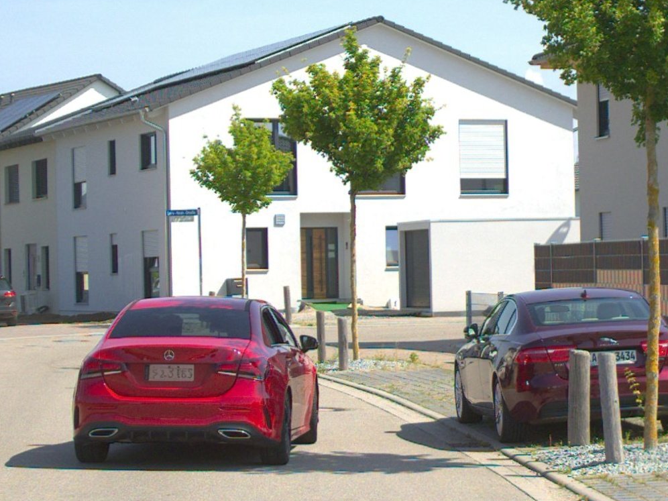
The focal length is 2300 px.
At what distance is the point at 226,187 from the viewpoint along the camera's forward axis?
64.7 m

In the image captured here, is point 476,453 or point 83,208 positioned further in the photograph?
point 83,208

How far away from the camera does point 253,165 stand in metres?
56.5

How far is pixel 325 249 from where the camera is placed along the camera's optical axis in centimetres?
6685

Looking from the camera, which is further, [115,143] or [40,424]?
[115,143]

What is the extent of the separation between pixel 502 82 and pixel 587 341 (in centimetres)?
4774

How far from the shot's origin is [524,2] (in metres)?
19.6

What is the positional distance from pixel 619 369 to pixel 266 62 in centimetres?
4956

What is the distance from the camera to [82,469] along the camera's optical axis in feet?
61.8

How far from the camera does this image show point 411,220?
66855 mm

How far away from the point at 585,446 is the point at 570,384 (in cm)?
80

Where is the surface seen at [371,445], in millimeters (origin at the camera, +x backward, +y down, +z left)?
(-21886, 1851, -360)

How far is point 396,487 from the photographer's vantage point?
17.6 m

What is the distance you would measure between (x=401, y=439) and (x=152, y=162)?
45556 mm

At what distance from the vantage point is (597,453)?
19727 millimetres

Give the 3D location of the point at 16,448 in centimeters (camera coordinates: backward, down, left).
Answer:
(-2132, 183, 295)

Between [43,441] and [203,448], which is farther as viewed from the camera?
[43,441]

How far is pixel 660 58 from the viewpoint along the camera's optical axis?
18512 mm

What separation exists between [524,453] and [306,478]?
3299mm

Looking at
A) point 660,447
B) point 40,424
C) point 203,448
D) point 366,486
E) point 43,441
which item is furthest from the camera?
point 40,424

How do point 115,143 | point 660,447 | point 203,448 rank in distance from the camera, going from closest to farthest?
point 203,448
point 660,447
point 115,143

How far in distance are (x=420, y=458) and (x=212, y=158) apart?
44519 mm

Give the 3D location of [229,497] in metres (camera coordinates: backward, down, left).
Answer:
(-16.50, 1.77, 0.76)
